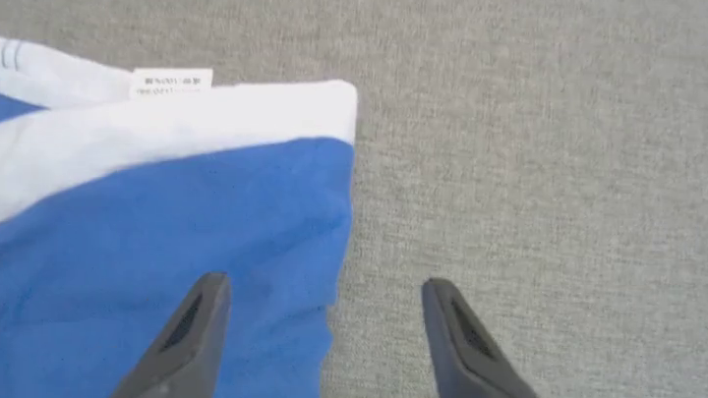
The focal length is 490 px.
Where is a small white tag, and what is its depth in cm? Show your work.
Location: (185, 77)
Endpoints: (131, 83), (211, 78)
Size in pixels = √((211 − 131)² + (83 − 78)²) = 80 px
Actual size ≈ 2.9 cm
Distance = focal length × actual size ÷ size in pixels = 490 × 2.9 ÷ 80 = 17.8 cm
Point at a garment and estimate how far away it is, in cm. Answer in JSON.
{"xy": [32, 239], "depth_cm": 14.4}
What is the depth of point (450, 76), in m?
0.182
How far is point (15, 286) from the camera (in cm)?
14.3
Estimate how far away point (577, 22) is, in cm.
18.7
